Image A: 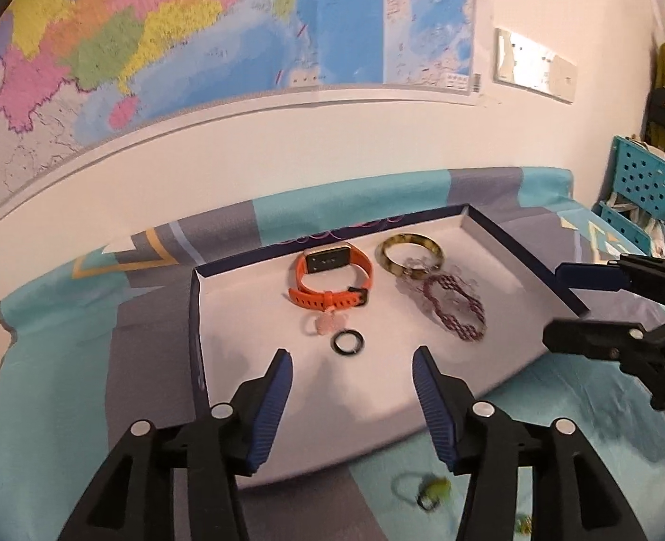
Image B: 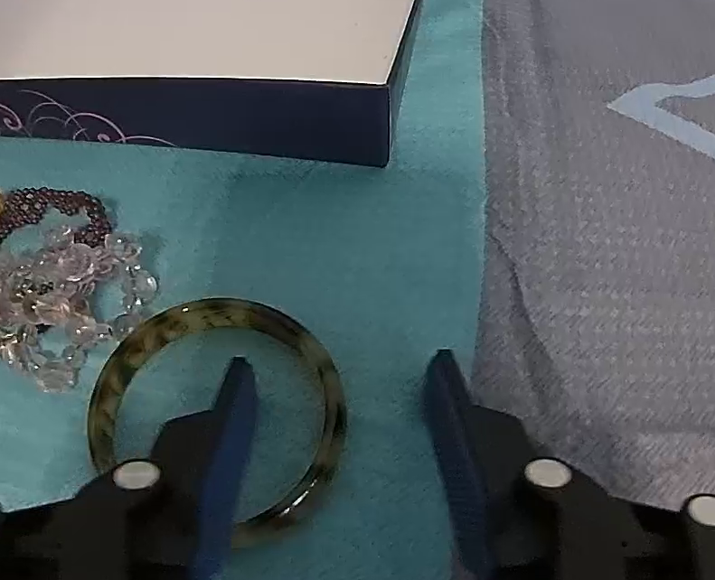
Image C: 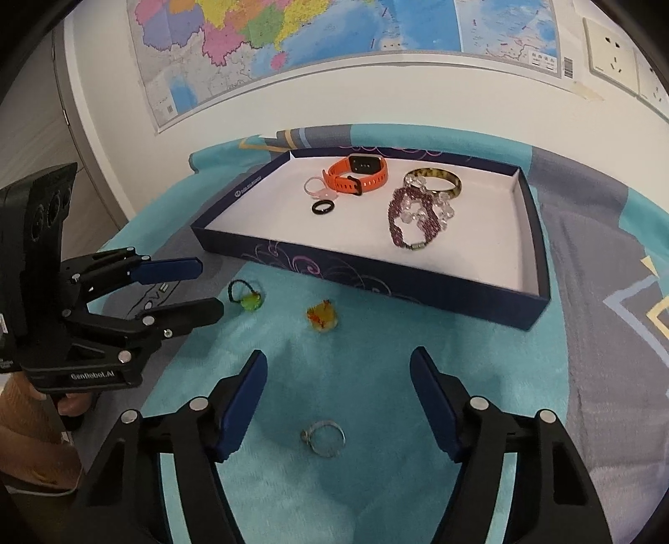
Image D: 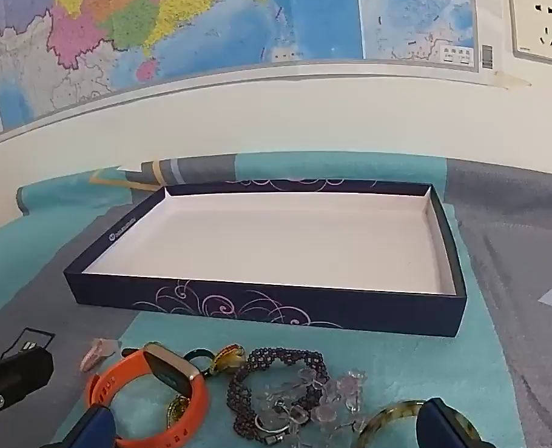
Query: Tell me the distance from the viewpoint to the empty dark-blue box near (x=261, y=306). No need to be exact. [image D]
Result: 23 cm
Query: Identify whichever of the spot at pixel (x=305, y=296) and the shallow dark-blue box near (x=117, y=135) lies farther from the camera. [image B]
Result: The shallow dark-blue box near (x=117, y=135)
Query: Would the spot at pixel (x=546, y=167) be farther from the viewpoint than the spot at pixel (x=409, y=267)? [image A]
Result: Yes
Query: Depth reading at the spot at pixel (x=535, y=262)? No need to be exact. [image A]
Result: 23 cm
